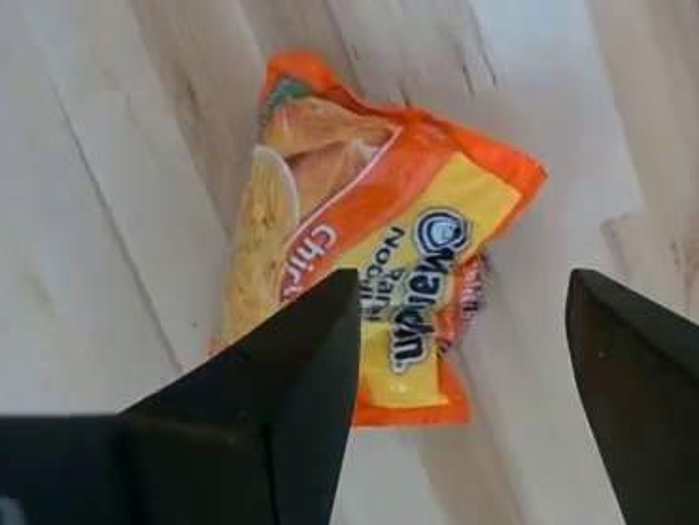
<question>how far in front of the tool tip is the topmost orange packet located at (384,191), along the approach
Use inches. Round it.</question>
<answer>4 inches</answer>
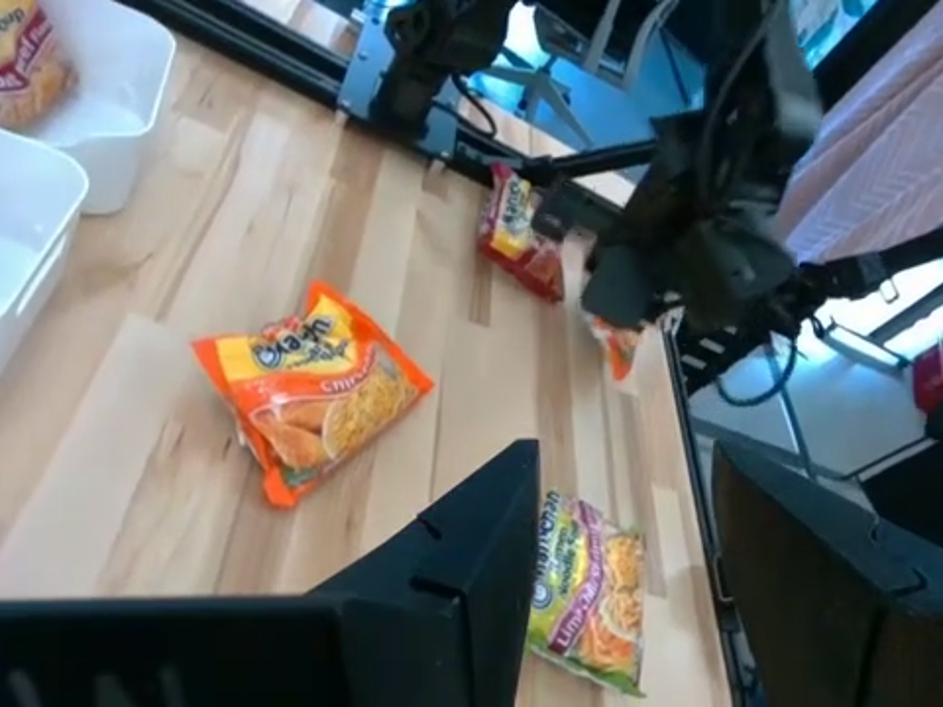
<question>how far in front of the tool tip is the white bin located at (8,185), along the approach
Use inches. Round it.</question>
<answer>11 inches</answer>
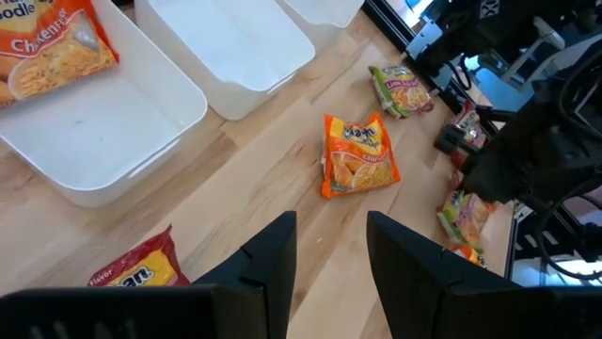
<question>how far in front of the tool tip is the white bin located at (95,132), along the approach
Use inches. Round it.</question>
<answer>8 inches</answer>
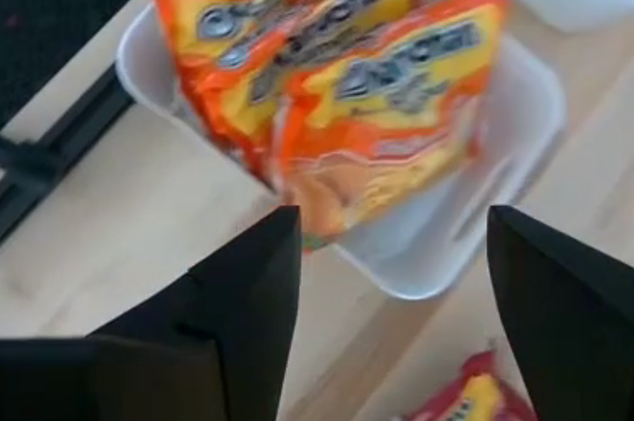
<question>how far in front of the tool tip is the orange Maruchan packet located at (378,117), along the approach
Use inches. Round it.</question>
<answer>6 inches</answer>
